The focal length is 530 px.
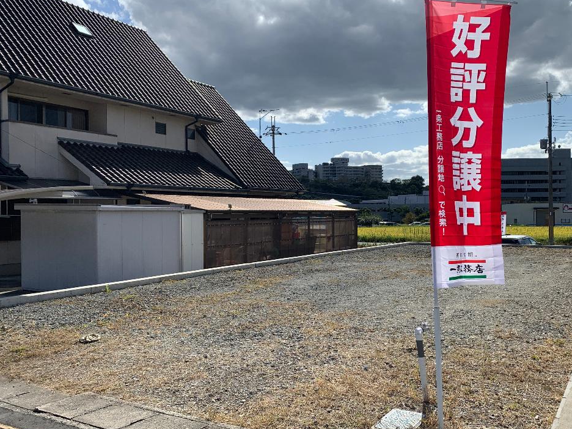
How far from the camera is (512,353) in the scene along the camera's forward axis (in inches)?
273

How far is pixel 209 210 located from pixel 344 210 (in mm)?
9795

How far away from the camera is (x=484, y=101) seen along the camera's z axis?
467cm

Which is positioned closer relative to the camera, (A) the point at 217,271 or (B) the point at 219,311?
(B) the point at 219,311

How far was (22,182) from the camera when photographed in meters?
15.7

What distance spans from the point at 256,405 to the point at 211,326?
3793 mm

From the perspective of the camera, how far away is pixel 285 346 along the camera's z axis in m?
7.61

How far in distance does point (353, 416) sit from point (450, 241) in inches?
74.1

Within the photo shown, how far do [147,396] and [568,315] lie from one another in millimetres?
7634

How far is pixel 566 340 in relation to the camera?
7.58 m

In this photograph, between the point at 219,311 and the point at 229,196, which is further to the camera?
the point at 229,196

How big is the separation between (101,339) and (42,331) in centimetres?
124

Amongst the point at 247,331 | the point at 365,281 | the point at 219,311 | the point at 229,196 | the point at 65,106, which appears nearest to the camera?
the point at 247,331

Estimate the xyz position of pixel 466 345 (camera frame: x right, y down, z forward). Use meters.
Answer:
(2.56, 1.86, 7.42)

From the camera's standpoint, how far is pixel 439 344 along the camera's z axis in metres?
4.71

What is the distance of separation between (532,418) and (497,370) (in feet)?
4.84

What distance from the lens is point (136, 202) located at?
1755cm

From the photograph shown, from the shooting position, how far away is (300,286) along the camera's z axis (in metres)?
13.5

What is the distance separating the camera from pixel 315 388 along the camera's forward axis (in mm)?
5756

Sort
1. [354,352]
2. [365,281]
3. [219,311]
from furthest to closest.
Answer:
[365,281] → [219,311] → [354,352]

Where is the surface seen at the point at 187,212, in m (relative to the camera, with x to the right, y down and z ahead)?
(-3.00, -0.04, 16.11)

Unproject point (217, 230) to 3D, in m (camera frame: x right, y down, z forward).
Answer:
(-2.25, 0.51, 17.28)

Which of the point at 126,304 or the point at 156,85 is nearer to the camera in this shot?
the point at 126,304
